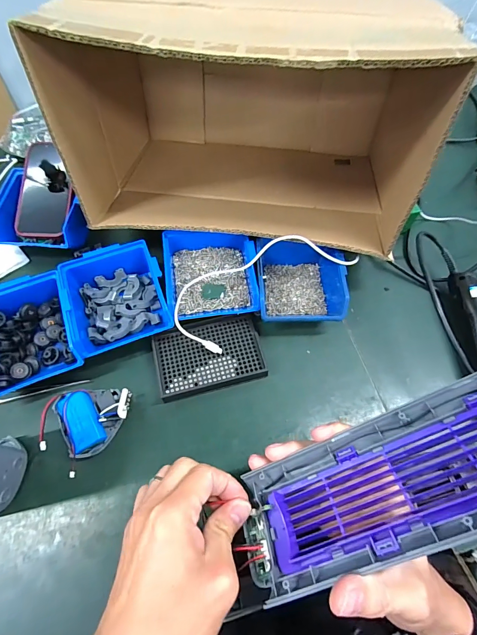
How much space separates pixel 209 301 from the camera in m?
0.461

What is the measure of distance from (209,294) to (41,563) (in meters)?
0.350

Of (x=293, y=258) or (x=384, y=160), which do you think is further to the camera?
(x=384, y=160)

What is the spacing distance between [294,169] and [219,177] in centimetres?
13.5

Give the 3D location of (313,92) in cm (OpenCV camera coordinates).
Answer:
(12.5, -37.3, 54.8)

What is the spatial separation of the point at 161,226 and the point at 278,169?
27.2 centimetres

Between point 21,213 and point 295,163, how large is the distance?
45.5cm

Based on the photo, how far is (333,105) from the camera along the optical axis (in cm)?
55.5

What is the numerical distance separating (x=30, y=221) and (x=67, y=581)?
0.461 m

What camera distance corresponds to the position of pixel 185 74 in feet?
1.813

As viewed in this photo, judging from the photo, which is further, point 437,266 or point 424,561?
point 437,266

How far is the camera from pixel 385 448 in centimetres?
24.7

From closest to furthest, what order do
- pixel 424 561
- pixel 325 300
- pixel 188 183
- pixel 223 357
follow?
pixel 424 561
pixel 223 357
pixel 325 300
pixel 188 183

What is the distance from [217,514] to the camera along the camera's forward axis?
25.4 centimetres

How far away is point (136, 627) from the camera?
0.192 meters

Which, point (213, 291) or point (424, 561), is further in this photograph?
point (213, 291)

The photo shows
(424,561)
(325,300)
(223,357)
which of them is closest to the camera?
(424,561)

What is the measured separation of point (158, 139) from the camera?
62.4 centimetres

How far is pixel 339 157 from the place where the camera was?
0.607m

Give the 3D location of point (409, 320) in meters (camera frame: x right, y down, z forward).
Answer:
(0.246, 0.005, 0.478)

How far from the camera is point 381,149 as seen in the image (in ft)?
1.900

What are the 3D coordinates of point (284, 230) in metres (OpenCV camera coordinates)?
(0.067, -0.128, 0.487)

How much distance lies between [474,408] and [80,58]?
0.534 m
